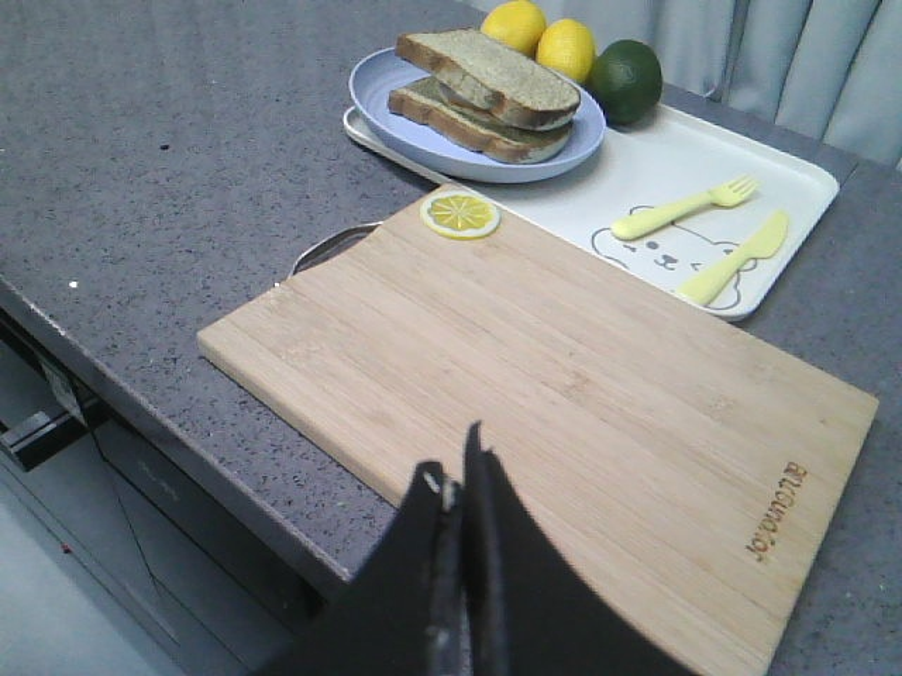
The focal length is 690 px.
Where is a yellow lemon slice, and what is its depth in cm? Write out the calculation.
Location: (460, 213)
Endpoints: (421, 204), (497, 225)
Span in pixels = sqrt((497 - 421)^2 + (225 - 204)^2) = 79 px
Physical span ≈ 5.8 cm
Distance from the camera = focal length * physical span / span in pixels = 690 * 5.8 / 79 = 50.7 cm
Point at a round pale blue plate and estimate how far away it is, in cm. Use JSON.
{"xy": [382, 86], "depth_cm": 62.5}
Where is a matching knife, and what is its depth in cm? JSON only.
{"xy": [733, 255], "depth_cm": 52.6}
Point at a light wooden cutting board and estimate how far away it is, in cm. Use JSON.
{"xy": [564, 395], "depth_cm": 39.3}
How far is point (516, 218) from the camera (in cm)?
51.3
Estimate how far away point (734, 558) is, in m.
0.33
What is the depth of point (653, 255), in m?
0.52
